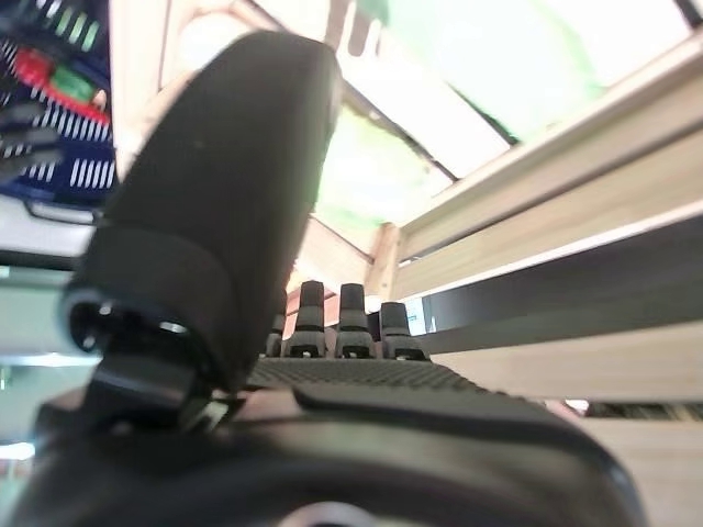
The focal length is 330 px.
<question>What's the depth to the surface at (x=18, y=174) (metres)?</question>
<answer>Close to 0.665 m.</answer>
<question>Looking at this photo, what's the depth of the surface at (x=202, y=31) (metres)?</question>
<answer>The depth is 0.322 m.</answer>
<question>how far the surface at (x=202, y=31) from the surface at (x=18, y=174)
(Unit: metres)</question>
<answer>Best guess: 0.609 m.</answer>
